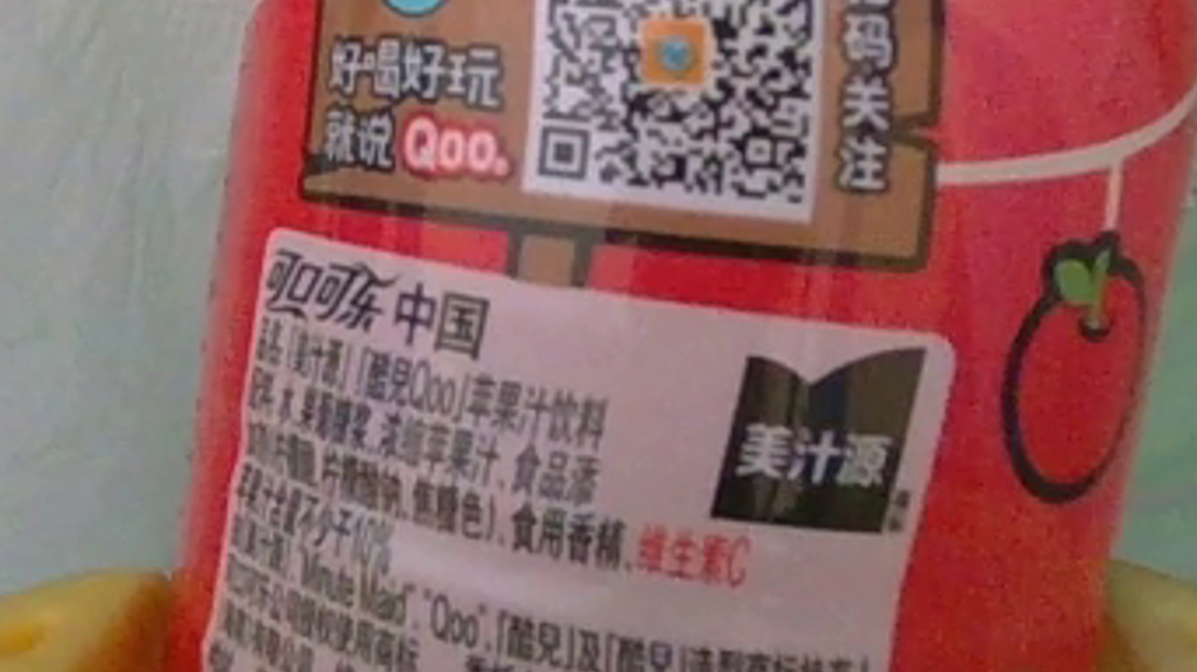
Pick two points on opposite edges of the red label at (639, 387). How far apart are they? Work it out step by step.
Actual size ≈ 5.2 cm
Edges: (212, 336), (1130, 446)
Apparent size = √((1130 - 212)² + (446 - 336)²) = 925 px
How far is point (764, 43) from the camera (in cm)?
6.7
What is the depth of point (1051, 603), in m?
0.07
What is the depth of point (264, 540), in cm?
7.3
